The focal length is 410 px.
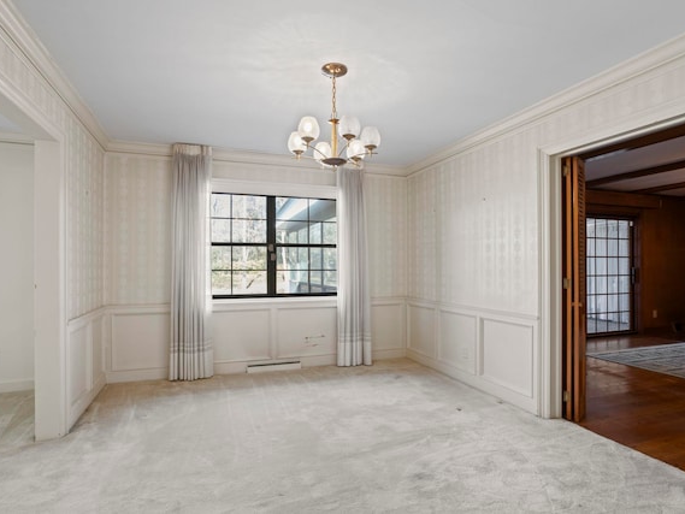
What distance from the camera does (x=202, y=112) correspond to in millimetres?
3648

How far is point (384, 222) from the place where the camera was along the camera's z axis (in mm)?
5630

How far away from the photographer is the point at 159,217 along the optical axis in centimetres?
465

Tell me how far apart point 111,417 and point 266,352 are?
1.91 meters

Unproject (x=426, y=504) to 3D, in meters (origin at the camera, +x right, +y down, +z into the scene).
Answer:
(0.45, 1.34, 2.23)

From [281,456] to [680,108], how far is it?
3350 mm

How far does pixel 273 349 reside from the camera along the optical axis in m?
5.06

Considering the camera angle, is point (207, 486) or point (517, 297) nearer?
point (207, 486)

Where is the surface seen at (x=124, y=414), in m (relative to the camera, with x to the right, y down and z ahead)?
(-1.88, 1.36, 3.49)

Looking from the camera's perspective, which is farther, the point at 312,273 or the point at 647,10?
the point at 312,273

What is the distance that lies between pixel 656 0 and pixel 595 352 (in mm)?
5227

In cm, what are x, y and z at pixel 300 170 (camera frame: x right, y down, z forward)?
(-54, -111, 524)

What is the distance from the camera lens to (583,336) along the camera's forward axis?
353cm

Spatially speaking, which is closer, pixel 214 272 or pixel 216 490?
pixel 216 490

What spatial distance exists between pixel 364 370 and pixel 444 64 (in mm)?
3522

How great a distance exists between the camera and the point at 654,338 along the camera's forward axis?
278 inches

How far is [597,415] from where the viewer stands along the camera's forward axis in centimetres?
358

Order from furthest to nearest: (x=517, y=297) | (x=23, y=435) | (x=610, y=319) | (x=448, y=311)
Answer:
(x=610, y=319)
(x=448, y=311)
(x=517, y=297)
(x=23, y=435)

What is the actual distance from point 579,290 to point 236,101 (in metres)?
3.29

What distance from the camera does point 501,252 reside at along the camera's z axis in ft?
13.2

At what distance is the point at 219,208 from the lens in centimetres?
506

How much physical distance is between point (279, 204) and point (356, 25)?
3171mm

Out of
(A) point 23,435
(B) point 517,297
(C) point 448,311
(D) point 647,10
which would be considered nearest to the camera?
(D) point 647,10
